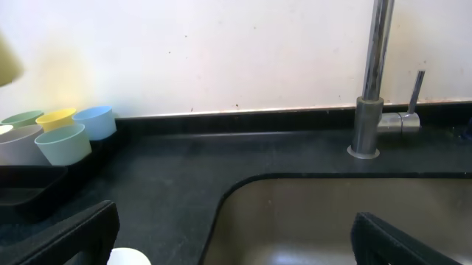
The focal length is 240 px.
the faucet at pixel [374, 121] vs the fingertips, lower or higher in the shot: Higher.
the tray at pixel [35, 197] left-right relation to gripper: Left.
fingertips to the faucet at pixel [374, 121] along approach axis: 26.6 centimetres.
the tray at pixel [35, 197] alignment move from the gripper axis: Left by 28.5 centimetres, down by 16.1 centimetres.
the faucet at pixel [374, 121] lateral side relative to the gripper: Right.
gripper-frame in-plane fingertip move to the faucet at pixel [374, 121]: Right by 20.7 centimetres, down by 7.9 centimetres.
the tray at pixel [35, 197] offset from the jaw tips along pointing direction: 18.0 centimetres.
